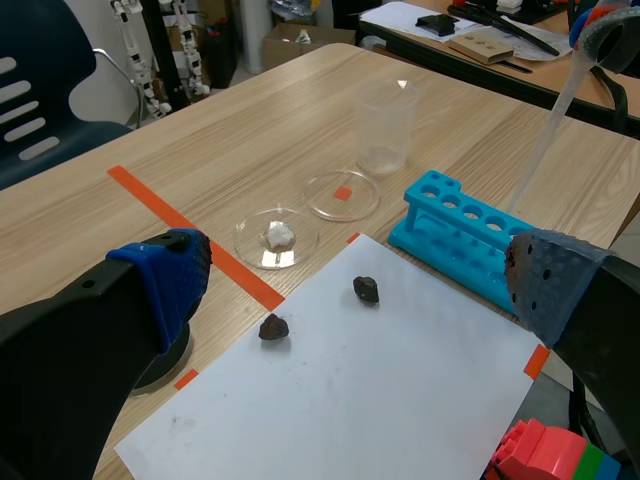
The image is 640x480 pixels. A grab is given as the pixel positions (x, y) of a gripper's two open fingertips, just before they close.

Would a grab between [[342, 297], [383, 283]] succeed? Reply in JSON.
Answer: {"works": true}

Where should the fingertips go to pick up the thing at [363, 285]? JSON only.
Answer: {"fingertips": [[354, 314], [371, 271]]}

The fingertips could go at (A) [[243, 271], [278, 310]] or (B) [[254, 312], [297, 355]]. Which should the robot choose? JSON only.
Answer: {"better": "B", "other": "misses"}

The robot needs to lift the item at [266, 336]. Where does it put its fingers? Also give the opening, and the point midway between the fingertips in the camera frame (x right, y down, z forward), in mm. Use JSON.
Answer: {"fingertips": [[248, 339], [300, 328]], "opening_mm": 47, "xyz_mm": [-43, 77, 348]}

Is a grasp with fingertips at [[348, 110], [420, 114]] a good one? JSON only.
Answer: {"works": true}

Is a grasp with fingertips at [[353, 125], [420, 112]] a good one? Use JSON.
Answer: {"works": true}

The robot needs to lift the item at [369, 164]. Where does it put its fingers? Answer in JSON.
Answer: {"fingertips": [[347, 111], [421, 118]]}

